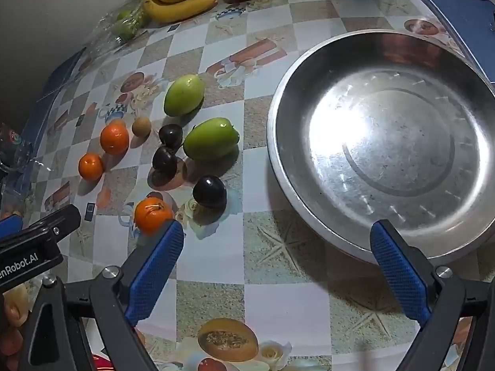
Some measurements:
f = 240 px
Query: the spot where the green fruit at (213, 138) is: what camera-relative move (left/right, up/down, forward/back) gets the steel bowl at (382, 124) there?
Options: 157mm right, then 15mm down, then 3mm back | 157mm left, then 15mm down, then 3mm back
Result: 157mm left, then 15mm down, then 3mm back
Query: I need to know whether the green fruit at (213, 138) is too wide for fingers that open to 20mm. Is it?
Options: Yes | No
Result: Yes
